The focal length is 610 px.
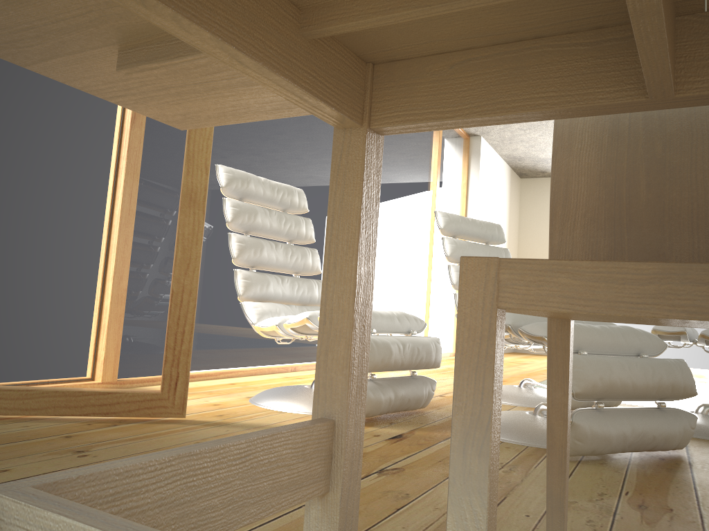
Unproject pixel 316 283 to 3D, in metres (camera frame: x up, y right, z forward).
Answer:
(-0.17, -0.17, 2.82)

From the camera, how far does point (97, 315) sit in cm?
186

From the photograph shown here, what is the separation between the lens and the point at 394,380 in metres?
2.28

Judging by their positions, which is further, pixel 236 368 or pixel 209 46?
pixel 236 368

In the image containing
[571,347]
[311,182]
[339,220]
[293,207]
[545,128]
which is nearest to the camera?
[339,220]

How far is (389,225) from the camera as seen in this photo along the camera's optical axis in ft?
16.4

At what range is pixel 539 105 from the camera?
730 millimetres

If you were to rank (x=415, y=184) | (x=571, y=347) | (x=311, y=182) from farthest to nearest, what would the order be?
(x=415, y=184), (x=311, y=182), (x=571, y=347)

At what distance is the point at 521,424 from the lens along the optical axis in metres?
2.03

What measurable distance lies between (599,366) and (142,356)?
136cm

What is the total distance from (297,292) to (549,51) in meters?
2.05

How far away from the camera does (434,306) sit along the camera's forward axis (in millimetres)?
5999

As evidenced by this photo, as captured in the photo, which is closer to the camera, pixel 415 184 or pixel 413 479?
pixel 413 479

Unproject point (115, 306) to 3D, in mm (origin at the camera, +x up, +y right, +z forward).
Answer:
(-182, -729, 1876)

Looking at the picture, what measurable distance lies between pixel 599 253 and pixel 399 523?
0.60 meters

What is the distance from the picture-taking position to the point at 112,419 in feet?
6.16

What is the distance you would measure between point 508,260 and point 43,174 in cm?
167

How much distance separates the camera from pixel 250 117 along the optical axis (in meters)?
1.14

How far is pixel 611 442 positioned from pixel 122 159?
5.52 feet

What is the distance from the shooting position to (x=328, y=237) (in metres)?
0.85

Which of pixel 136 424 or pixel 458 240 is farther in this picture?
pixel 458 240

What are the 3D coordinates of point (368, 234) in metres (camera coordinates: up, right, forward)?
(0.02, 0.02, 0.84)

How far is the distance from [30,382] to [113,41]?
51.8 inches
